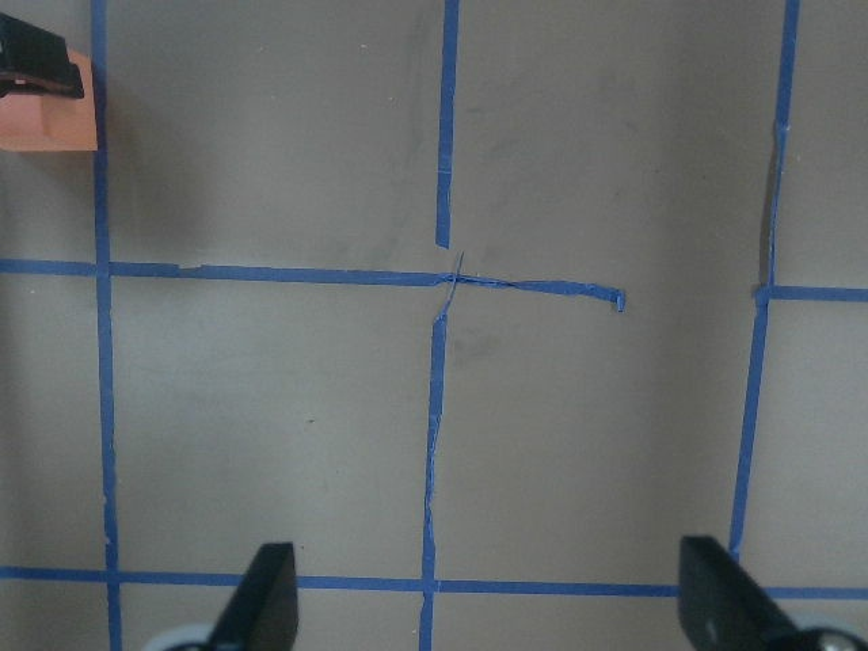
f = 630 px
The gripper must shift which way to line up with the orange block, left or right?
Answer: Left
what depth is the orange block at
Give it in millimetres.
Answer: 382 mm
